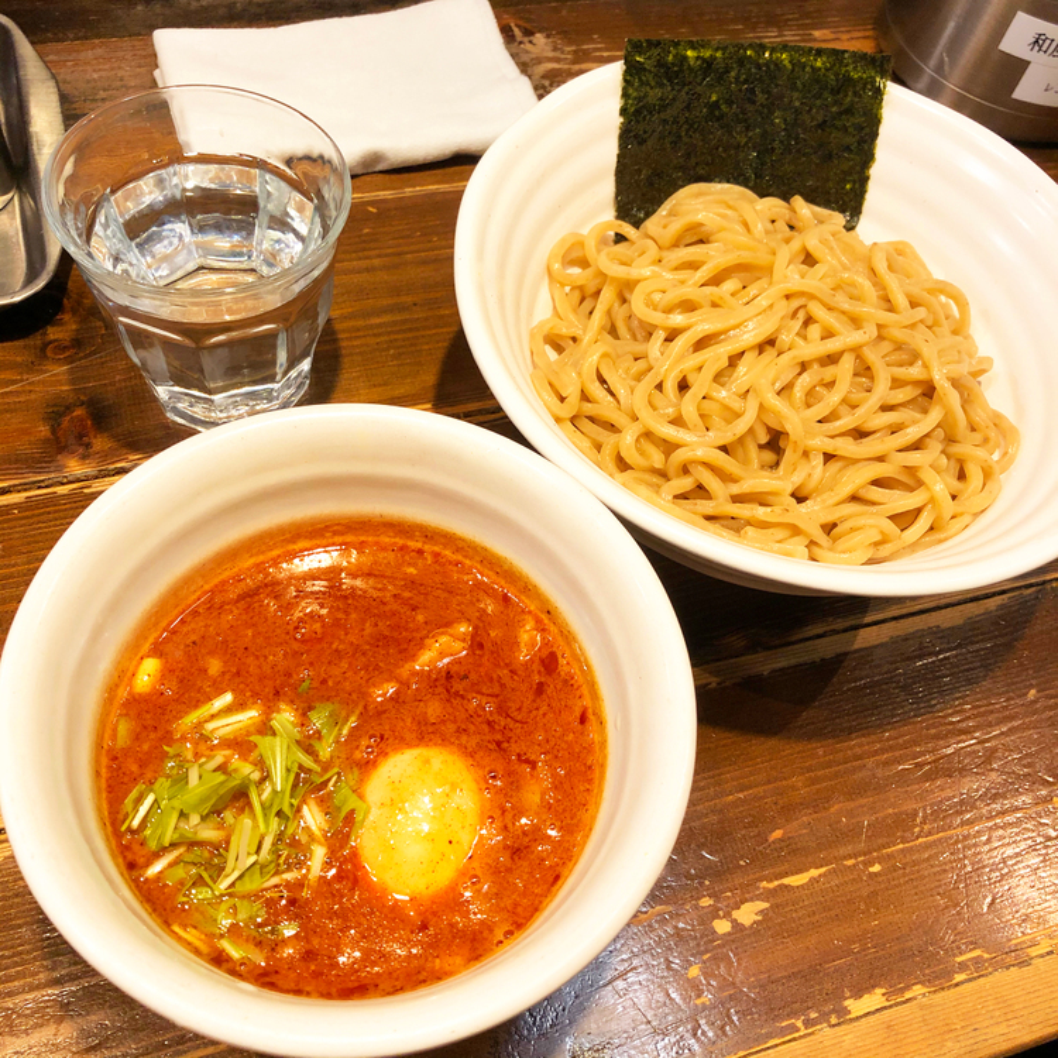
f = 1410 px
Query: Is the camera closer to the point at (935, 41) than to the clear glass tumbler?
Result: No
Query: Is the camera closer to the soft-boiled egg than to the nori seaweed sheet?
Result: Yes
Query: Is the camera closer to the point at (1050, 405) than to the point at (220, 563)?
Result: No
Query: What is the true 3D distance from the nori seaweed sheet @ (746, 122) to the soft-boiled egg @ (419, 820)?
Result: Roughly 24 centimeters
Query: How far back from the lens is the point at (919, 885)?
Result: Roughly 37 centimeters
